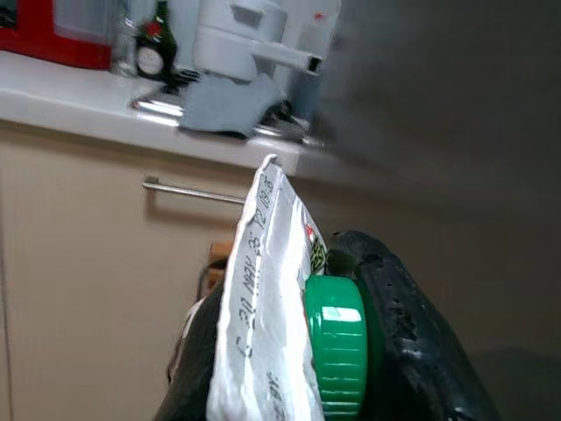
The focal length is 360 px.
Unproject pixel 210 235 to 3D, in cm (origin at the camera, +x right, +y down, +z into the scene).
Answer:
(-10.7, 4.3, 54.8)

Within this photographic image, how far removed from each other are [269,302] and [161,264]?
0.533 metres

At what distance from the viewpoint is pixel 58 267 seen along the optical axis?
0.542 meters

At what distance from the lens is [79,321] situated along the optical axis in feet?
1.937

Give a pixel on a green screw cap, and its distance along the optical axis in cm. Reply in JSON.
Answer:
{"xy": [338, 346], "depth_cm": 6.5}

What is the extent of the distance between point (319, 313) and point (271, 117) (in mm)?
505

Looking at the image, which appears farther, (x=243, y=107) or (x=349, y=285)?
(x=243, y=107)

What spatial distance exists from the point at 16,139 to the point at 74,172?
7.6cm

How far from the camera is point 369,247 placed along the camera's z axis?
0.081 m

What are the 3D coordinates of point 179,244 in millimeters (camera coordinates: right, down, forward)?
(-156, 57, 548)

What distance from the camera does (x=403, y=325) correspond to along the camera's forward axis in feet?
0.199

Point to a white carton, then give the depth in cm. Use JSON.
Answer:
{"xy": [272, 307], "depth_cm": 6.5}

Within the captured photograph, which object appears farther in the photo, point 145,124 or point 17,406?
point 17,406

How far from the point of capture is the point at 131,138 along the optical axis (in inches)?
18.37

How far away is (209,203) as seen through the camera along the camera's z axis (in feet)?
1.726

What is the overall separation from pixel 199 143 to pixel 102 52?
46.0 centimetres

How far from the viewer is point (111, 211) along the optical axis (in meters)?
0.514

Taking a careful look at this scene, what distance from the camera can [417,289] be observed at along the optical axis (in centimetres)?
6.8

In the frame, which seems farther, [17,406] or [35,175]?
[17,406]
